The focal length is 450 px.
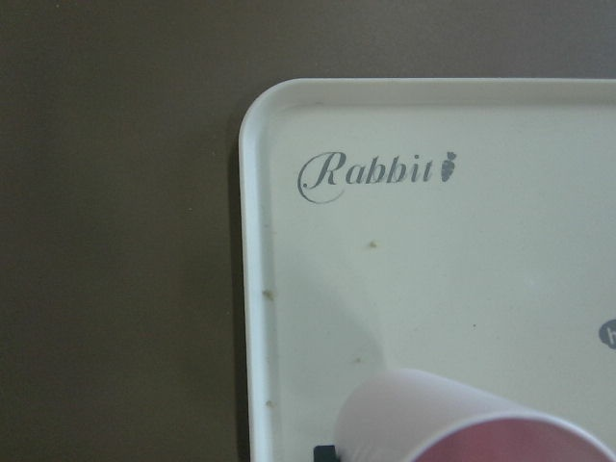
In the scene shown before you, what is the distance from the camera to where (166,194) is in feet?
0.73

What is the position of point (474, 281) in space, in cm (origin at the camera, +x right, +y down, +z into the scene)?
(8.7, 2.5, 23.6)

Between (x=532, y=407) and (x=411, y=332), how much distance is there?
0.07 m

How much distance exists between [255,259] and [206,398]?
7.0 cm

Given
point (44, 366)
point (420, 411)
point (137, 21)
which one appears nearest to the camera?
point (420, 411)

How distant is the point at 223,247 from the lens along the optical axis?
22.4cm

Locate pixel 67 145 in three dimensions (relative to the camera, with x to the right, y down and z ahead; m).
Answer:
(-0.118, -0.043, 0.220)

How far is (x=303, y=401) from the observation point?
217mm

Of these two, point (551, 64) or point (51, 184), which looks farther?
point (551, 64)

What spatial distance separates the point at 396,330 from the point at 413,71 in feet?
0.46

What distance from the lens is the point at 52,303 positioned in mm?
211

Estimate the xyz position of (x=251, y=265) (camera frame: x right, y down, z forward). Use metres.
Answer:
(-0.028, 0.015, 0.219)

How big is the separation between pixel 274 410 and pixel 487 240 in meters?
0.14

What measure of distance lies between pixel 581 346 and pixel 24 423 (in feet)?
0.92

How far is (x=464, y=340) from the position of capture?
231 millimetres

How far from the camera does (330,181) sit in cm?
23.2

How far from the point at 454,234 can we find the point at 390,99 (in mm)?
80

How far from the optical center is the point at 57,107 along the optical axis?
0.728ft

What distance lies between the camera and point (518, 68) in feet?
0.84

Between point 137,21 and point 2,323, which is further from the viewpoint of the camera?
point 137,21

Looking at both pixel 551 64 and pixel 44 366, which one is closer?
pixel 44 366

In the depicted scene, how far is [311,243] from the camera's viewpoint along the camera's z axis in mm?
227

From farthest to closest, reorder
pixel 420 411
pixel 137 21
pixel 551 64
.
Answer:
pixel 551 64
pixel 137 21
pixel 420 411
